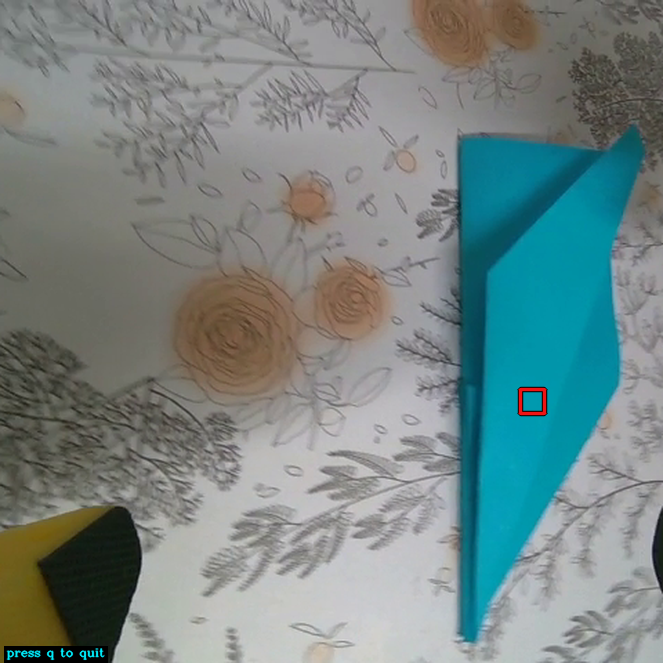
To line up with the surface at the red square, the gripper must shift right.
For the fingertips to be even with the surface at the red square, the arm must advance 4 inches.
